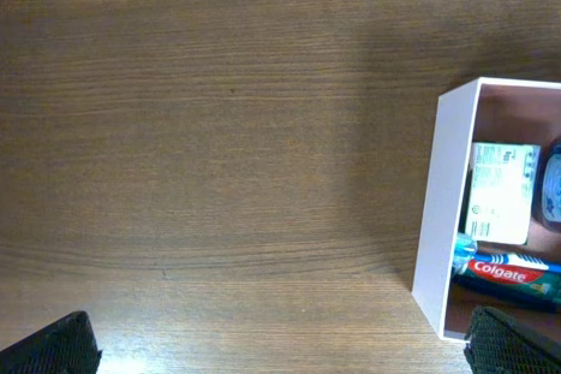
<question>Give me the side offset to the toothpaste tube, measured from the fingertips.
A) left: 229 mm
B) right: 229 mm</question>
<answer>B) right: 229 mm</answer>
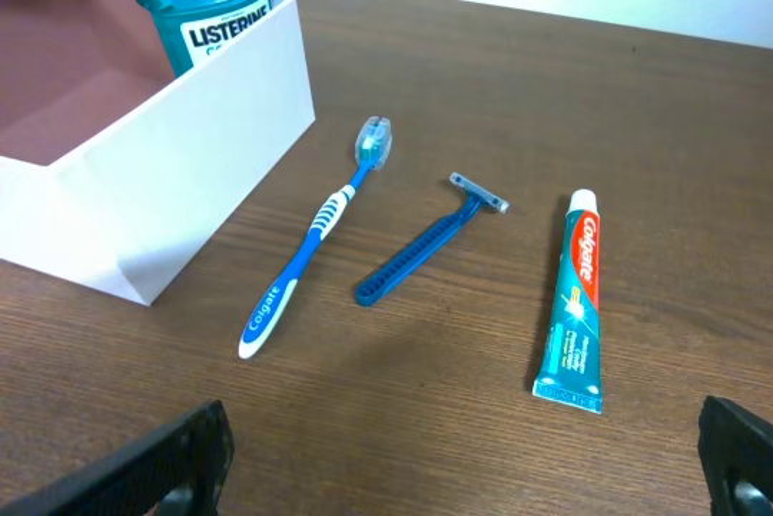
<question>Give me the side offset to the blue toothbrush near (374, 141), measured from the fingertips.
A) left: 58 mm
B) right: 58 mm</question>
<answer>A) left: 58 mm</answer>
